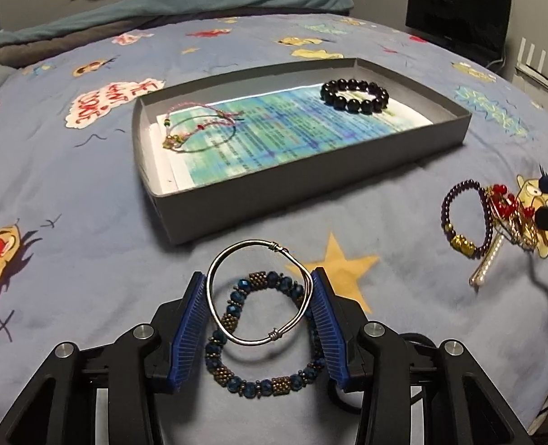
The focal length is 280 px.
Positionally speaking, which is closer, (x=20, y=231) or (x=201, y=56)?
(x=20, y=231)

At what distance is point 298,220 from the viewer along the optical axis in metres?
0.166

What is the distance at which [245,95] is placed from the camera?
0.296m

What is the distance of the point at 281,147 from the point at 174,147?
0.303 feet

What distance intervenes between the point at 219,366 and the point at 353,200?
129 millimetres

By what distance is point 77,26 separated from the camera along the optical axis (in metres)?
0.667

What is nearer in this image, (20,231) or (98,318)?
(98,318)

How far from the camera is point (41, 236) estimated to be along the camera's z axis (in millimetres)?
149

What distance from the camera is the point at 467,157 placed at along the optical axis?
217 millimetres

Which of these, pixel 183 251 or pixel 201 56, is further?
pixel 201 56

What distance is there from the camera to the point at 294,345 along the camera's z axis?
0.122m

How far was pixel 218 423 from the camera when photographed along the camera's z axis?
3.74 inches

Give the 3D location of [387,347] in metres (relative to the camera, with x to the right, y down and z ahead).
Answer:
(0.033, 0.036, 0.069)

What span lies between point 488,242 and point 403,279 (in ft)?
0.269

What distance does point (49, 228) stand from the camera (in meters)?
0.156

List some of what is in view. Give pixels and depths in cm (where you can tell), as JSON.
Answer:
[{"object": "black bead bracelet", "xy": [355, 96]}, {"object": "grey tray", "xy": [305, 191], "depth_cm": 16.9}, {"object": "blue beaded bracelet", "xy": [265, 385]}, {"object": "silver bangle", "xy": [258, 293]}]

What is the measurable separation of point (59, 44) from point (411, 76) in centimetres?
116.0

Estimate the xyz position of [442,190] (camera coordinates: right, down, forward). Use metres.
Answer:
(0.131, -0.023, 0.187)
